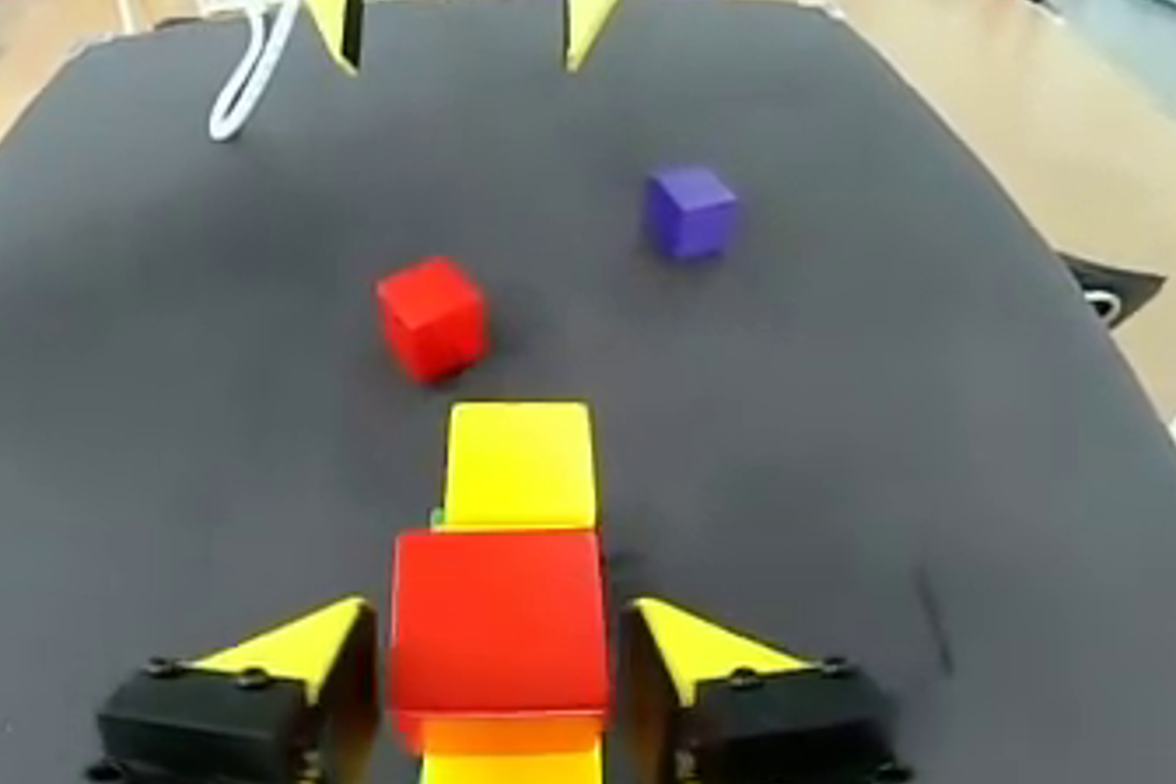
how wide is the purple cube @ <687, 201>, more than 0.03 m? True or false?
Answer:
True
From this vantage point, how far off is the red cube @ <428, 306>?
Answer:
That's 0.270 m.
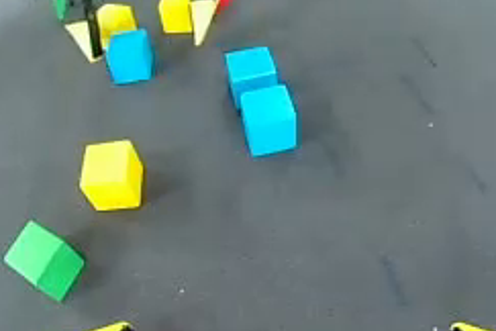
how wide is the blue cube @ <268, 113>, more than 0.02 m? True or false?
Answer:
True
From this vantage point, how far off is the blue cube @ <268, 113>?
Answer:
That's 0.258 m.
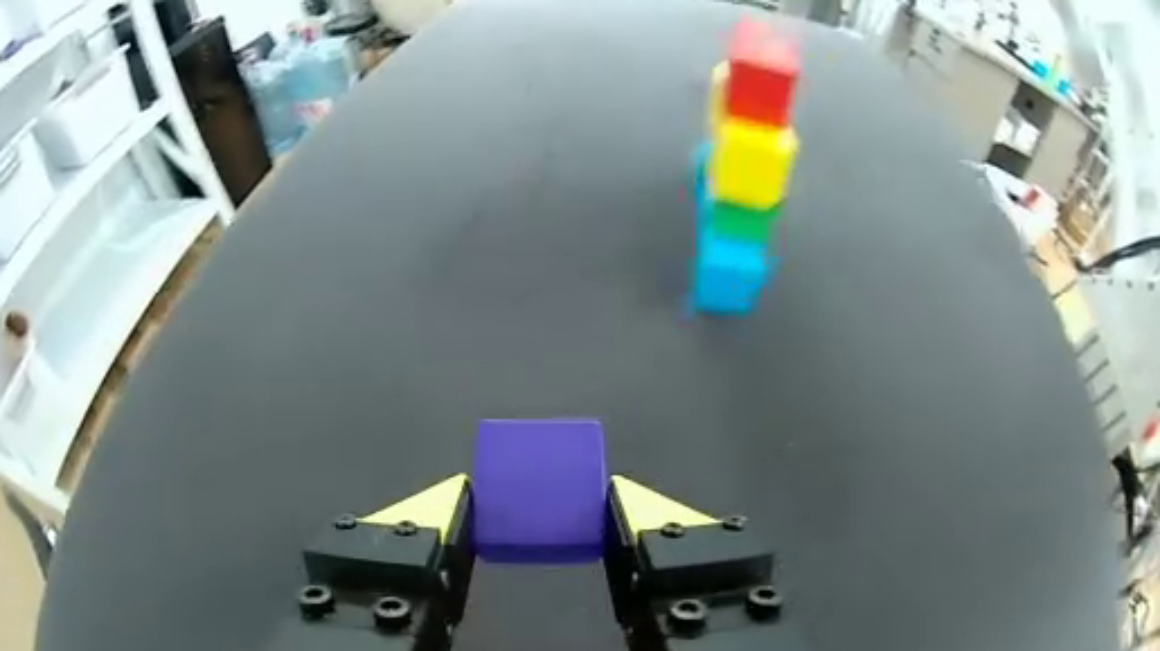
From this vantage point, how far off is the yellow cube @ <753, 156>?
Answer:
That's 0.177 m.
